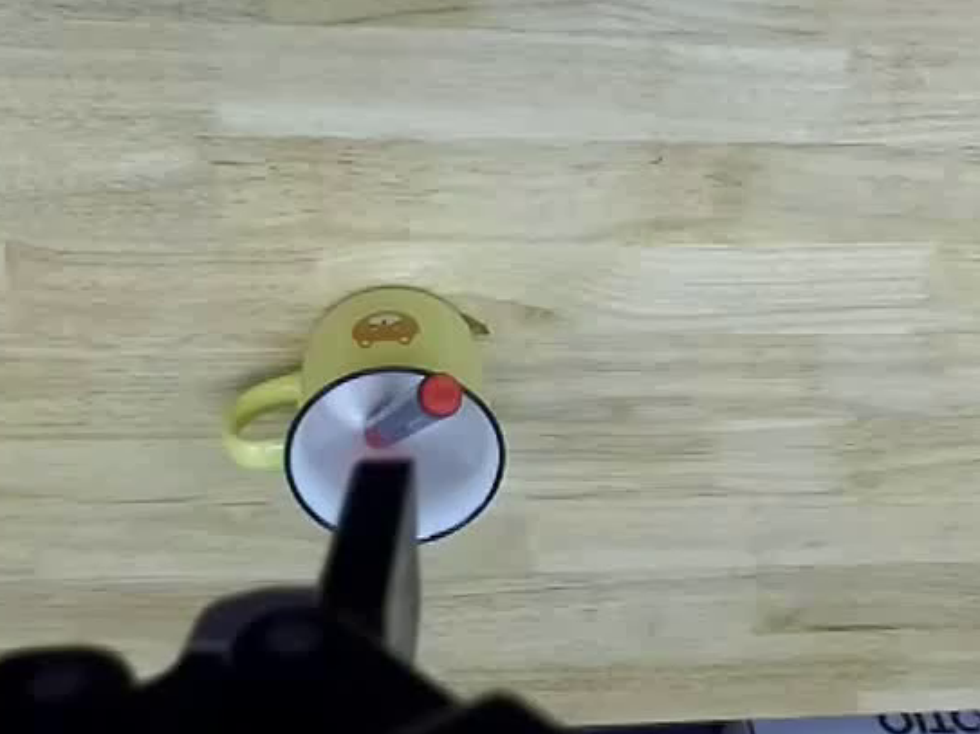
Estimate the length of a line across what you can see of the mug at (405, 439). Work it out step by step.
Physical size ~ 11.5 cm
Edges: (307, 341), (479, 513)
Size in the image = sqrt((479 - 307)**2 + (513 - 341)**2) = 243 px
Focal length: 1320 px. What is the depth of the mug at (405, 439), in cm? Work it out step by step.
Depth = focal length * physical size / size in the image = 1320 * 11.5 / 243 = 62.5 cm
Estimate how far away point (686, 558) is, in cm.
74.6
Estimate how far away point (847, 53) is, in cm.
59.4
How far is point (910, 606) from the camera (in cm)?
77.7
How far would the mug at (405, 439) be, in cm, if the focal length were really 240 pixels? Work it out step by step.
Depth = focal length * physical size / size in the image = 240 * 11.5 / 243 = 11.4 cm
